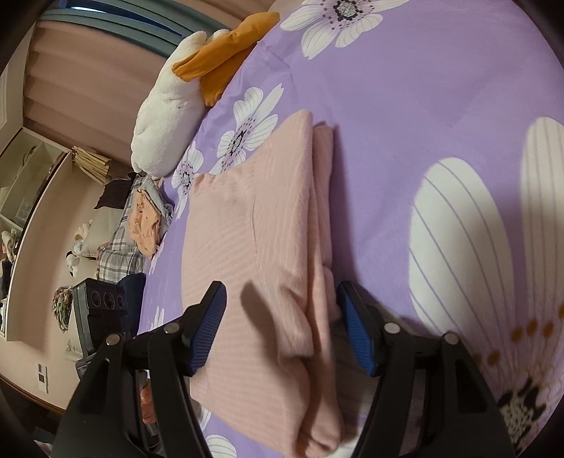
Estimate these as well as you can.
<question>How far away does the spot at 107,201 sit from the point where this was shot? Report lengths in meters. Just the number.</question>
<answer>1.290</answer>
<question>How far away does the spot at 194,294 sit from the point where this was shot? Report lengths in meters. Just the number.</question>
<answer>0.177</answer>
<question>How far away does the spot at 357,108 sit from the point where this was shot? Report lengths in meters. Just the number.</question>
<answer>0.150</answer>
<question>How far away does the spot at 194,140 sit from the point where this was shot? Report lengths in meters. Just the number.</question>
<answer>0.518</answer>
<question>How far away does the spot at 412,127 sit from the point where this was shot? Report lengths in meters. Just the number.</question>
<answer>0.105</answer>
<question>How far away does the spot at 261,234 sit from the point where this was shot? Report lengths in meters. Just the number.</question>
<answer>0.132</answer>
